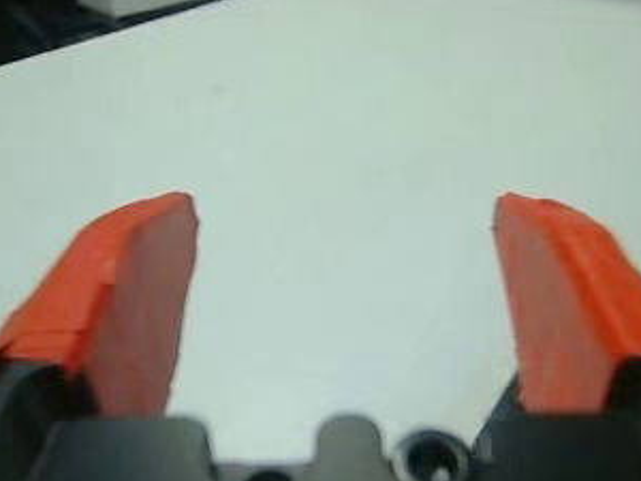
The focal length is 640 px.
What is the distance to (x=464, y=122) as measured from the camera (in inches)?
19.58

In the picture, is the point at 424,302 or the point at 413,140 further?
the point at 413,140

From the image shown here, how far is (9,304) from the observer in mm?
324

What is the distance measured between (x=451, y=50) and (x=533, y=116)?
175 mm

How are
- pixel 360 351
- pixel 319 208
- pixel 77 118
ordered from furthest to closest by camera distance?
1. pixel 77 118
2. pixel 319 208
3. pixel 360 351

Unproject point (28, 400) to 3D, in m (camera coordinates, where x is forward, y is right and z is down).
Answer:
(0.076, -0.034, 0.019)

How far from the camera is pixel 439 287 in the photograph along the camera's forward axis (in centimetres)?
32.4

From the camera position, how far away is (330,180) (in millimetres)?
422

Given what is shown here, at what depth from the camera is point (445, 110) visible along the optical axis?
1.692ft

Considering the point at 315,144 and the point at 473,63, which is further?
the point at 473,63

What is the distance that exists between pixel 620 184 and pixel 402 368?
227mm

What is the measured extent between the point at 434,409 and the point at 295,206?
17.8 centimetres

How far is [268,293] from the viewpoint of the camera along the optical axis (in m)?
0.323

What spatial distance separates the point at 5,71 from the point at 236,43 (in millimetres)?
219

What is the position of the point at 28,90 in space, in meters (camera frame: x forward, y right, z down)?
(0.578, -0.253, -0.129)

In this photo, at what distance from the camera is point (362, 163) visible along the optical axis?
444mm

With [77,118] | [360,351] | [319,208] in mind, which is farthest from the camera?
[77,118]

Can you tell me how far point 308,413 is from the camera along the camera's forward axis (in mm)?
256

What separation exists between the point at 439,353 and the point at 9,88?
47.4 centimetres

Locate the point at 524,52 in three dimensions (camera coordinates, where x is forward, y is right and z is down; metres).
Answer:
(0.635, 0.201, -0.185)

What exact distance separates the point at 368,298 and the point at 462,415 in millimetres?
85

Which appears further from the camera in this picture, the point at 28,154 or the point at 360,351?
the point at 28,154

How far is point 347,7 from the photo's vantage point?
79.4 cm
